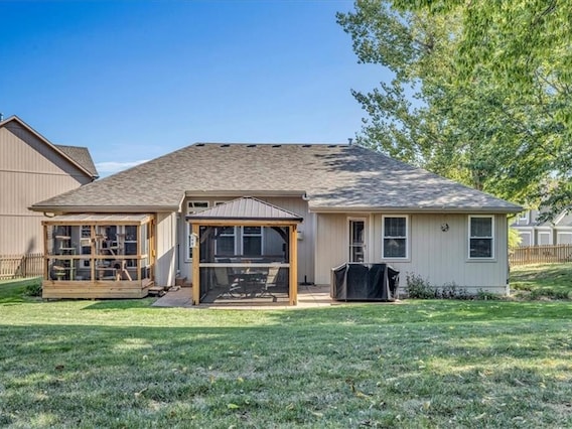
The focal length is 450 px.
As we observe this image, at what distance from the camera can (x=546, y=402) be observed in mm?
3447

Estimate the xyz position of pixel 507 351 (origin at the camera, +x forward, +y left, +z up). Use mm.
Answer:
(4905, -2444, -1519)

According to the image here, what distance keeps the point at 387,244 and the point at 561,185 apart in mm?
10675

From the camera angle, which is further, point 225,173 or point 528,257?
point 528,257

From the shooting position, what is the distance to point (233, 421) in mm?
3065

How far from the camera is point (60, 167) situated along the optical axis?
22.7 m

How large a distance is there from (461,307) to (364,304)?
2.28 meters

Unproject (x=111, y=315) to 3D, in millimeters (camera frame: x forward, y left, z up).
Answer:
(9511, 3719, -2155)

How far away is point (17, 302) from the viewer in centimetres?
1174

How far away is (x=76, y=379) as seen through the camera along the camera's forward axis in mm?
3933

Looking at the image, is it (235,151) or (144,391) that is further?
(235,151)

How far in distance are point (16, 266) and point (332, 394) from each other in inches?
730

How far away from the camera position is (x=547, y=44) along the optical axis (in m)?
7.66

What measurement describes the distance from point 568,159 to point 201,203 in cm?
1433

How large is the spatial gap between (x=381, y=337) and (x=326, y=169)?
1084 centimetres

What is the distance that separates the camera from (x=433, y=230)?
507 inches

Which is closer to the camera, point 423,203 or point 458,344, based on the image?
point 458,344

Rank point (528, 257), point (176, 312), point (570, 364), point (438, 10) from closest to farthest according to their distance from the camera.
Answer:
point (570, 364)
point (438, 10)
point (176, 312)
point (528, 257)

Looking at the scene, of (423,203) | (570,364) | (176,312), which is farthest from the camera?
(423,203)

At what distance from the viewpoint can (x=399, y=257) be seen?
508 inches

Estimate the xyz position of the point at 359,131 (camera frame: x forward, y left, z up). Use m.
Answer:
(26.16, -4.30, 4.89)

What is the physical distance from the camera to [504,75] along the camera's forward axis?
8066mm

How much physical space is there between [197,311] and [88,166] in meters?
20.3
